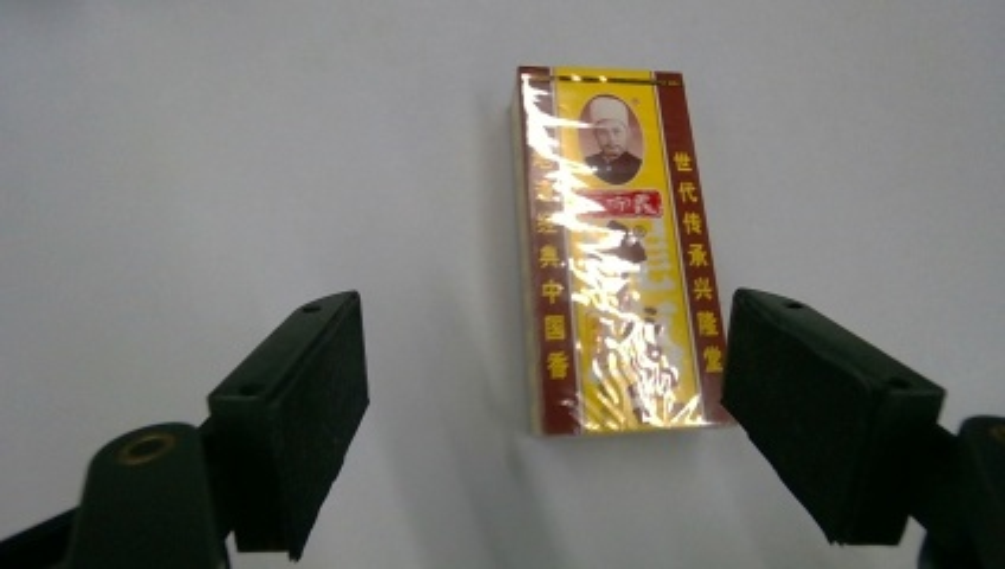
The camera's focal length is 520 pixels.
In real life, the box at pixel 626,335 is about 0.123 metres long.
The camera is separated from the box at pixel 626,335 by 0.159 metres.
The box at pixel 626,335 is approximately 0.063 metres in width.
